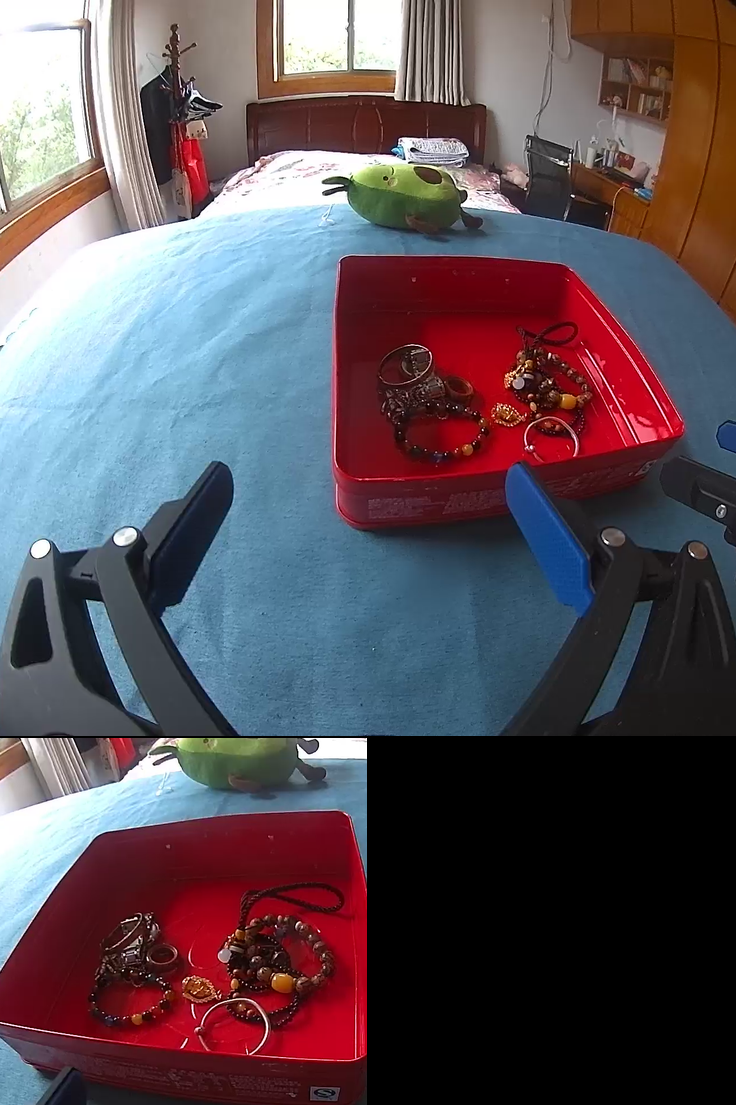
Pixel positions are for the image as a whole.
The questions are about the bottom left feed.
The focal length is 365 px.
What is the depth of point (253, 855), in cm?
33.9
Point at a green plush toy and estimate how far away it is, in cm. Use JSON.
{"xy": [242, 753], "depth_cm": 45.4}
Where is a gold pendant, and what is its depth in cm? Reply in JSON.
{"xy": [199, 987], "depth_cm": 26.9}
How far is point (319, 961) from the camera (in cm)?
27.1
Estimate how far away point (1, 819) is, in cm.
76.5
